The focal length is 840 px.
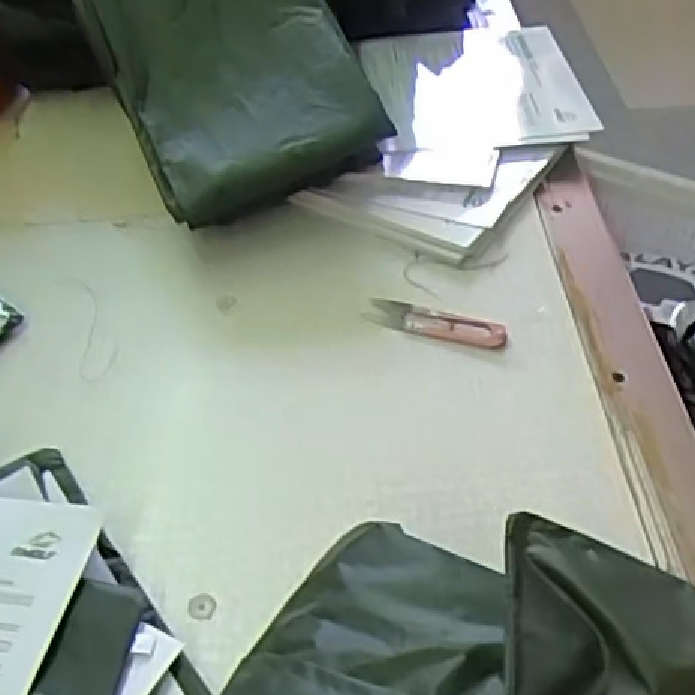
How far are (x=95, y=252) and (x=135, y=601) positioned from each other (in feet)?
1.02

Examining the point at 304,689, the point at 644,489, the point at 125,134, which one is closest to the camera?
the point at 304,689

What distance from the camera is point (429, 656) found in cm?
31.9

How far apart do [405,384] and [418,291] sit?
8.9 cm

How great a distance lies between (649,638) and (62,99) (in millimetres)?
739

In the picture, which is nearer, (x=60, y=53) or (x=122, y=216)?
(x=122, y=216)

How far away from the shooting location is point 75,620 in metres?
0.43

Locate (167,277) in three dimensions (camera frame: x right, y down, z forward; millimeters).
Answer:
(-133, -52, 627)

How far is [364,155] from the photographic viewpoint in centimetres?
65.5

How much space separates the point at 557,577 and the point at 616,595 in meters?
0.02

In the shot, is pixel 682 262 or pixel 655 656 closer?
pixel 655 656

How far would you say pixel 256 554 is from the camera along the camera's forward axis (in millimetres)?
473

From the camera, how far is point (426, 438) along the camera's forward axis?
504mm

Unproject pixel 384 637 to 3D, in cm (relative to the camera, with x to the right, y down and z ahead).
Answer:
(1.4, 11.3, 33.1)

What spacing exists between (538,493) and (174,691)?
8.44 inches

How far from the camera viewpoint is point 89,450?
1.742 ft

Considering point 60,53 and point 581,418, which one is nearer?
point 581,418

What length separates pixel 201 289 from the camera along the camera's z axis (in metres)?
0.62

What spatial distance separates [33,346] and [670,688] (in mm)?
479

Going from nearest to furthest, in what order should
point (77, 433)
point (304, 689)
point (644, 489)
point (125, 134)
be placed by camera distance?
1. point (304, 689)
2. point (644, 489)
3. point (77, 433)
4. point (125, 134)

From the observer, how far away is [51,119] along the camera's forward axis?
0.80 metres

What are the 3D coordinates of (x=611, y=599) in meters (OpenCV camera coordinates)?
(0.092, 0.087, 0.291)

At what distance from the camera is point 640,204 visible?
1.46 m
